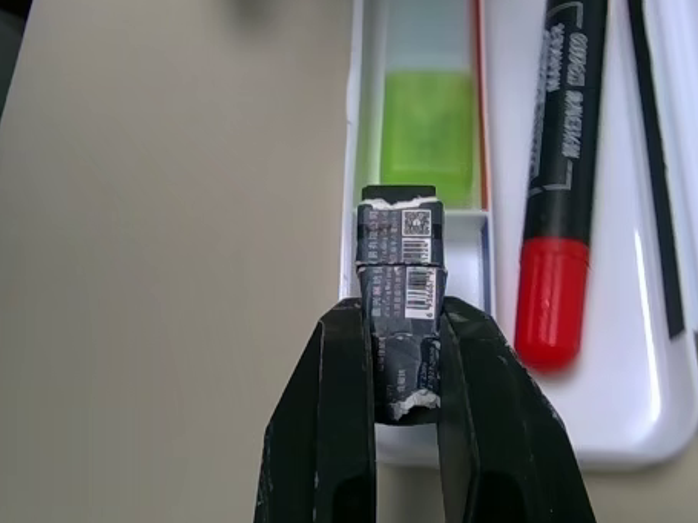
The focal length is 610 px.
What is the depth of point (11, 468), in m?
0.156
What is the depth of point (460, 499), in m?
0.083
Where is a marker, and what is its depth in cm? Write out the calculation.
Position in the image: (554, 258)
Edges: (532, 163), (594, 167)
Apparent span = sqrt((594 - 532)**2 + (167 - 163)**2) = 62 px
True span ~ 1.6 cm
Depth = focal length * true span / apparent span = 610 * 1.6 / 62 = 15.7 cm
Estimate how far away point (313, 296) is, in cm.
16.7
